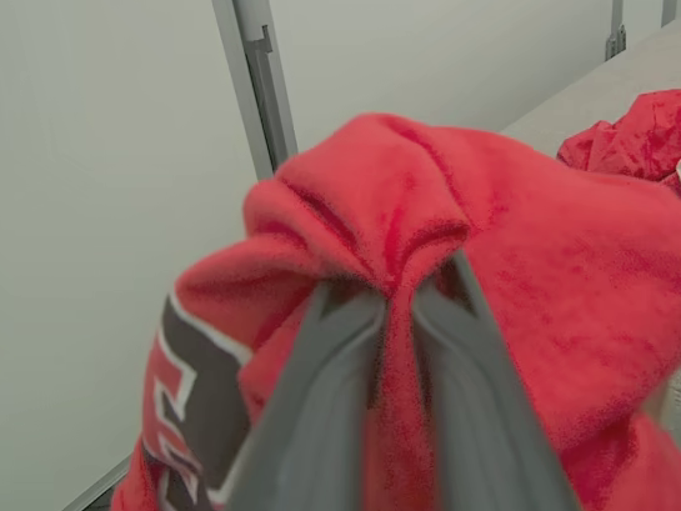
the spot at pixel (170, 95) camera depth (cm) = 67.5
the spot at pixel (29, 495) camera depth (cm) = 70.7
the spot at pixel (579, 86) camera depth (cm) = 80.1
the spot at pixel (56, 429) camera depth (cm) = 70.6
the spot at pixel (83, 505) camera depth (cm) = 76.3
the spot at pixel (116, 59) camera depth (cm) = 62.1
